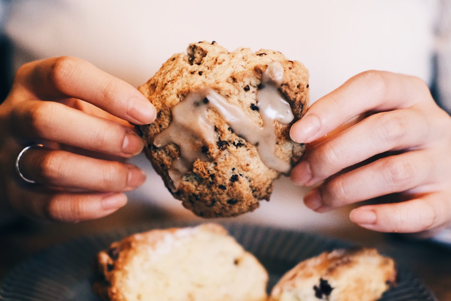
To grasp the silver ring at [19, 160], the gripper must open about 0.018 m.
